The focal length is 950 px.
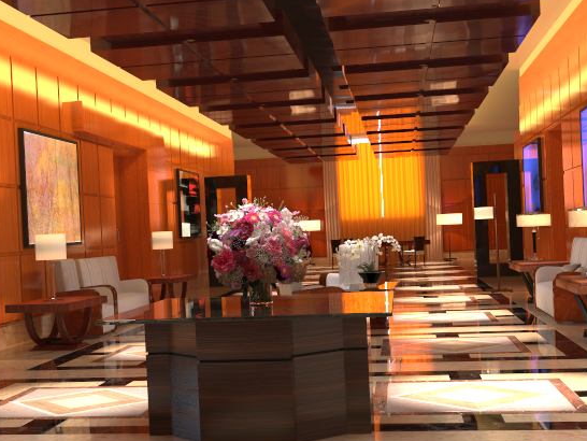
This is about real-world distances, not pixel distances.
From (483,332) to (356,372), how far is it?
16.8ft

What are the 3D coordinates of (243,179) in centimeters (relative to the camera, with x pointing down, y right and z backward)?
(-93, -113, -2145)

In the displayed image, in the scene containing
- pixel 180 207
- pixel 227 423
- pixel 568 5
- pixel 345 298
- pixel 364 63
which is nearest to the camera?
pixel 227 423

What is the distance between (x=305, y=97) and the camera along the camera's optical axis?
49.6ft

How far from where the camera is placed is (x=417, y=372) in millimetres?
7719

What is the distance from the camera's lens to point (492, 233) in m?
32.2

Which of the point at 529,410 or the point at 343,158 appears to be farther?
the point at 343,158

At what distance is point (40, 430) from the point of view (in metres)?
5.88

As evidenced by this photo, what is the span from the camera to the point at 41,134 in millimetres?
11953

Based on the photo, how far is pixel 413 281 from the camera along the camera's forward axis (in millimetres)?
20458

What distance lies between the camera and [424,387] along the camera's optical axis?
22.9 feet

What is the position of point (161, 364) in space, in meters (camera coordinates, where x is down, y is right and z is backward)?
(0.86, -0.79, -5.62)

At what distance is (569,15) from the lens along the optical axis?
13716mm

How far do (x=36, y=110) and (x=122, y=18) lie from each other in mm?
3389

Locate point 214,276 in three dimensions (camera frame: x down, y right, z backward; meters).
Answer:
(1.28, -1.79, -21.51)

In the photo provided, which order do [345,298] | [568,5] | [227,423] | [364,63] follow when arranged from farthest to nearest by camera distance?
[568,5]
[364,63]
[345,298]
[227,423]

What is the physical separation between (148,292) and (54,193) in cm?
243

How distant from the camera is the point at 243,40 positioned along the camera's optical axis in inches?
410

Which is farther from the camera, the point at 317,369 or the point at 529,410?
the point at 529,410

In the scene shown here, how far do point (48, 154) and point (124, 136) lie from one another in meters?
3.24

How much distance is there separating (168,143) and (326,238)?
47.5 ft

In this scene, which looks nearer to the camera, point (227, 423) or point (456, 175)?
point (227, 423)

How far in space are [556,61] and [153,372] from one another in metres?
10.9
